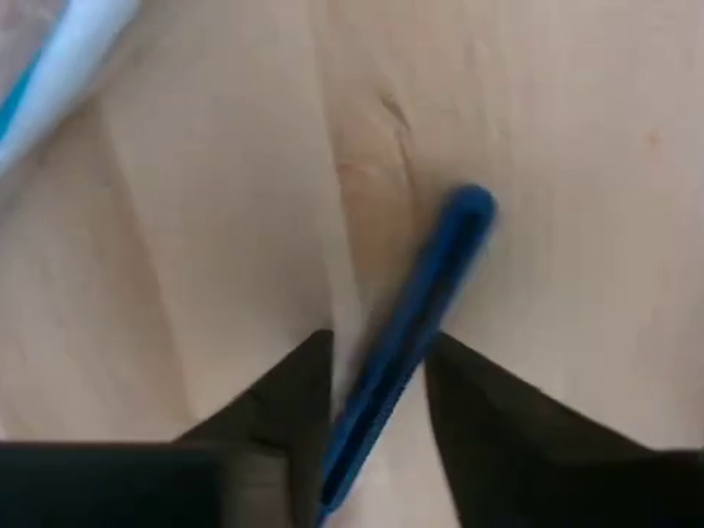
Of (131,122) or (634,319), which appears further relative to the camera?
(634,319)

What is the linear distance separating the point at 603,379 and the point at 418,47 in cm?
8.5

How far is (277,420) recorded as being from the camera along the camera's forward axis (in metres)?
0.064

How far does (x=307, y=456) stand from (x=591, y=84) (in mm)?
81

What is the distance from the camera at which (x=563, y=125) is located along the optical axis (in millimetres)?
90

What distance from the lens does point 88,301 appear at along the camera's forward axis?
0.325 feet

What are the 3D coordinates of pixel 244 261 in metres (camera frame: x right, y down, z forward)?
(-0.022, 0.000, 0.097)

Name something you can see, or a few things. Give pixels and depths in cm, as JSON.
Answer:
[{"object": "wrapped toothbrush", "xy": [9, 132], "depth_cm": 7.9}, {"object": "dark blue handle", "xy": [423, 294], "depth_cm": 10.1}]

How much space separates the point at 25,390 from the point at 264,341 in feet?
0.187

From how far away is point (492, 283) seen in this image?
101 millimetres

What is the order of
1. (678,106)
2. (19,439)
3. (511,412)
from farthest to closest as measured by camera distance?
(19,439)
(678,106)
(511,412)

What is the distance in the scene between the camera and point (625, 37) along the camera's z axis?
84 mm

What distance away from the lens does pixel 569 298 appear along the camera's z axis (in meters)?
0.103

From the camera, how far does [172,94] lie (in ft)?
0.277

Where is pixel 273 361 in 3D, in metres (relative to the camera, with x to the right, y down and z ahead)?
(-0.018, 0.022, 0.106)

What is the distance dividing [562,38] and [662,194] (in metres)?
0.037

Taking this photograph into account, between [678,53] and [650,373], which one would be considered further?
[650,373]

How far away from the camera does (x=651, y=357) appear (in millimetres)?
110
